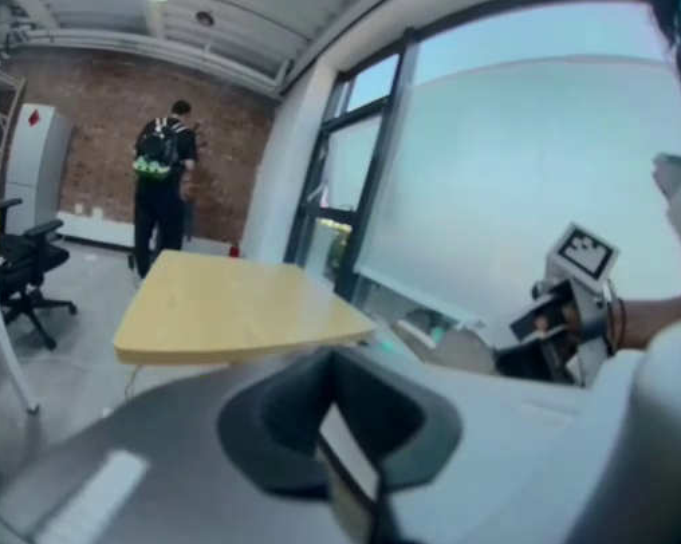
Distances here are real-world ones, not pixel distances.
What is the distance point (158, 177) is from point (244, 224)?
1.560 m

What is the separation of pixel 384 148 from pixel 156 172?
5.531 feet

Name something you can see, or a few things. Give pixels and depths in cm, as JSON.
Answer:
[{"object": "person", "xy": [161, 193], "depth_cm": 130.4}]

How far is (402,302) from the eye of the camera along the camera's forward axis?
1.214m

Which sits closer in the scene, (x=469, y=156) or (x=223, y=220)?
(x=469, y=156)

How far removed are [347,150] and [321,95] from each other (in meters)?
0.748

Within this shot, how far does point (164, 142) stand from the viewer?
3.358ft

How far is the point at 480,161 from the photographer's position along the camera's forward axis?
724 mm

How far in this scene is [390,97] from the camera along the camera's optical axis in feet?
3.258

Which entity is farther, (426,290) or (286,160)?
(286,160)

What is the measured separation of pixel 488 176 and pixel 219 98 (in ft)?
10.326

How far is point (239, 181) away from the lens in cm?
244.9

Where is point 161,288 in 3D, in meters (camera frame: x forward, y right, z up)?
(0.419, -0.460, -0.056)

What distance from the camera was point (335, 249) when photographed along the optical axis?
1709 mm

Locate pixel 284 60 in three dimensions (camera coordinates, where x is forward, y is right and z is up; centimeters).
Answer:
(169.5, -69.0, 265.8)

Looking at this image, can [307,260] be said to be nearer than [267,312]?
No

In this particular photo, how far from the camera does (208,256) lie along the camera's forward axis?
0.776 meters

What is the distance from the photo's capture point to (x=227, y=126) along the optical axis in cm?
206.2
